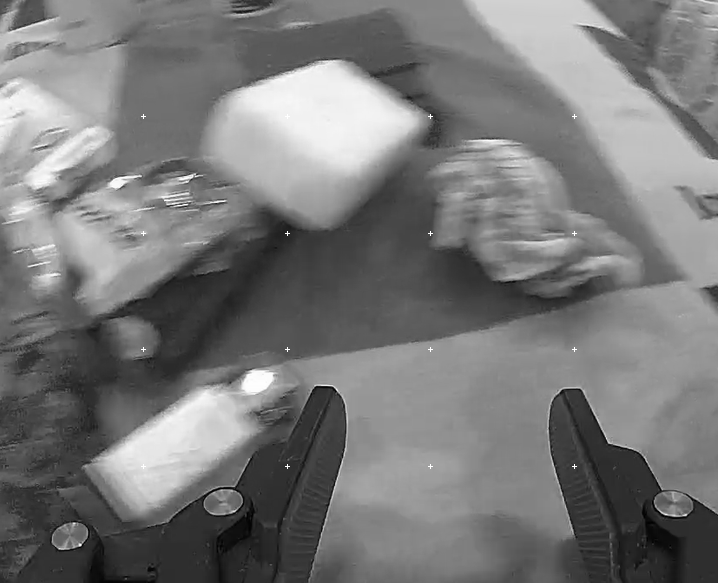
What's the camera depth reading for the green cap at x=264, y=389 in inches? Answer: The camera is 6.3 inches from the green cap at x=264, y=389.
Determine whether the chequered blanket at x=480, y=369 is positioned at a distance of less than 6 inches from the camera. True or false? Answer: false
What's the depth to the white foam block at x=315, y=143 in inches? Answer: It's about 7.1 inches away.
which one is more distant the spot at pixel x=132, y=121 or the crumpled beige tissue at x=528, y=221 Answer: The spot at pixel x=132, y=121.
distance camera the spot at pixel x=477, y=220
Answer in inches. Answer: Roughly 7.8 inches from the viewpoint.
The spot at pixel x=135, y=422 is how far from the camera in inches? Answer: Estimated at 7.0 inches.
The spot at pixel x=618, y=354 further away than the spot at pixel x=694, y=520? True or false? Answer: true
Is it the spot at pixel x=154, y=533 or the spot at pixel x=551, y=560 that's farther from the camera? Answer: I think the spot at pixel x=551, y=560.
